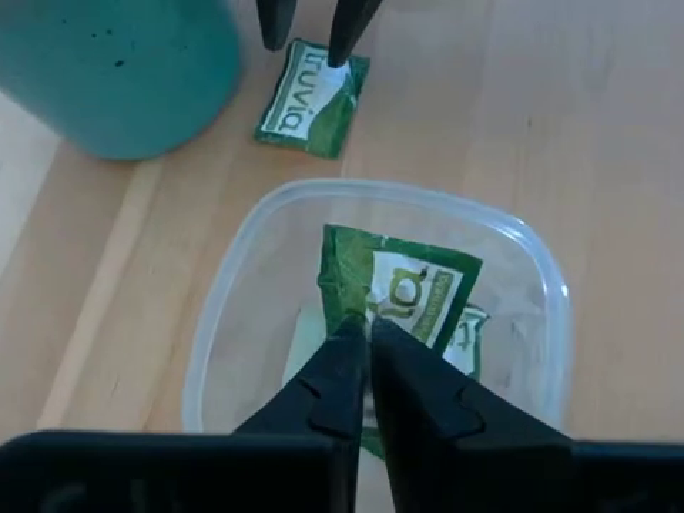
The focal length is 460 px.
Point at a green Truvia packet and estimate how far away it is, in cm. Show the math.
Location: (307, 118)
Endpoints: (276, 87), (354, 112)
Apparent size = sqrt((354 - 276)^2 + (112 - 87)^2) = 82 px
True size: about 3.7 cm
Depth = focal length * true size / apparent size = 460 * 3.7 / 82 = 20.8 cm
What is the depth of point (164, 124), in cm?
19.1
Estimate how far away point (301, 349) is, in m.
0.165
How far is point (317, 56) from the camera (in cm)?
20.6
